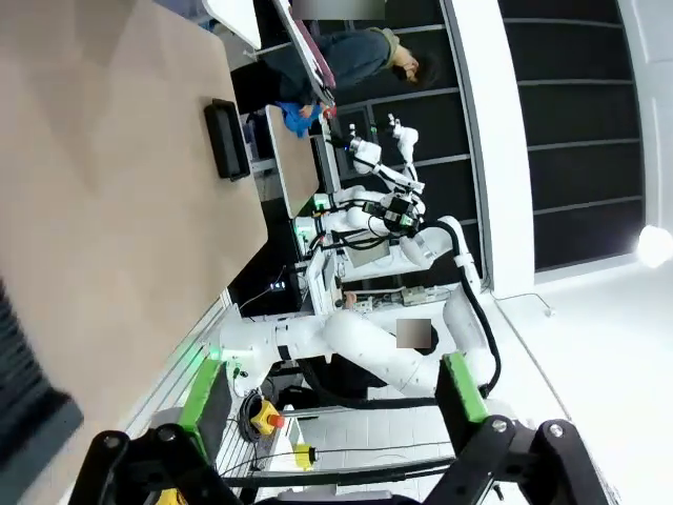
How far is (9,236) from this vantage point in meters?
0.258

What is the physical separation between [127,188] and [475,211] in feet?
16.122

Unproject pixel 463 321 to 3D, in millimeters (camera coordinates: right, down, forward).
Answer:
(337, 167, 965)

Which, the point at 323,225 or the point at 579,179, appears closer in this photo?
the point at 323,225

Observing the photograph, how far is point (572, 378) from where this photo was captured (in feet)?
9.849

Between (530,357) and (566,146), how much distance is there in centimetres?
276.7

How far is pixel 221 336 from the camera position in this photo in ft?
3.094

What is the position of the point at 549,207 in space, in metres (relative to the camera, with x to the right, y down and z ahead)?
(2.857, -0.676, 4.529)

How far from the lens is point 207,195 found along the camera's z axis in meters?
0.726

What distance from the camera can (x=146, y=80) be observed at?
52.2 cm

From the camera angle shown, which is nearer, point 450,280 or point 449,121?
point 449,121

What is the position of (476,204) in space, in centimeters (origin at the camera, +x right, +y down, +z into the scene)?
(186.8, -71.1, 479.3)

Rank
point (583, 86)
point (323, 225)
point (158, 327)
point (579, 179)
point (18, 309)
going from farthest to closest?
1. point (579, 179)
2. point (583, 86)
3. point (323, 225)
4. point (158, 327)
5. point (18, 309)

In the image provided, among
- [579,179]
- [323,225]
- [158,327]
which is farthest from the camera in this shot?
[579,179]

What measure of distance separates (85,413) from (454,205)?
4967 mm

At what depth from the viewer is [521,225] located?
4.453 m

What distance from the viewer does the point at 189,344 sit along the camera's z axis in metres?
0.819

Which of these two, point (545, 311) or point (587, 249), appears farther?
point (587, 249)

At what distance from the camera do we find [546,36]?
3.687 m

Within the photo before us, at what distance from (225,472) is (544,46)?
17.056 ft

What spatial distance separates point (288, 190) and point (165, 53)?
1321mm

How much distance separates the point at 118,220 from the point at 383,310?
488.6 cm

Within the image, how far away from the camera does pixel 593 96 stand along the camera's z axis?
387.9 centimetres
